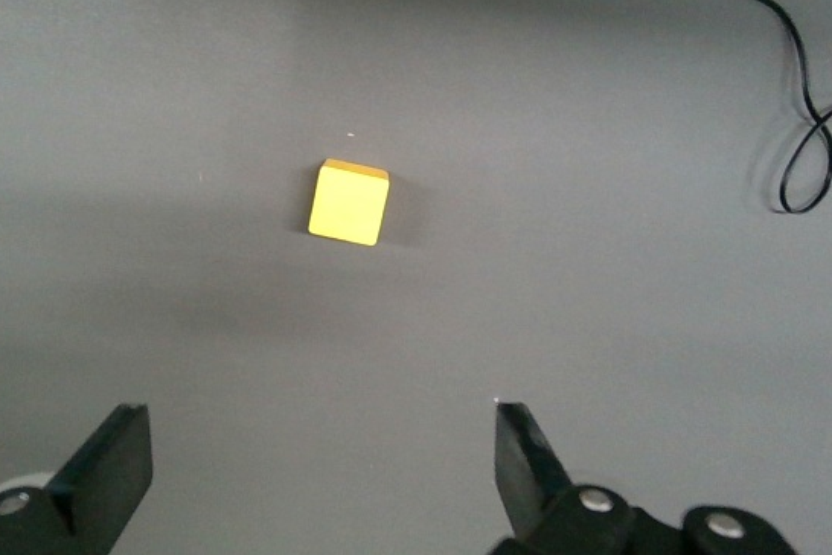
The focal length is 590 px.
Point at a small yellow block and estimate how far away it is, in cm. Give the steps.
Pixel: (351, 191)
Edges: (316, 195), (383, 208)
Span in the image = sqrt((383 - 316)**2 + (208 - 195)**2) = 68 px
Real span ~ 4.9 cm
Distance from the camera = focal length * real span / span in the image = 590 * 4.9 / 68 = 42.5 cm
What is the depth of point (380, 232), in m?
0.48
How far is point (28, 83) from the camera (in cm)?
46.2
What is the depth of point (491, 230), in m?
0.48
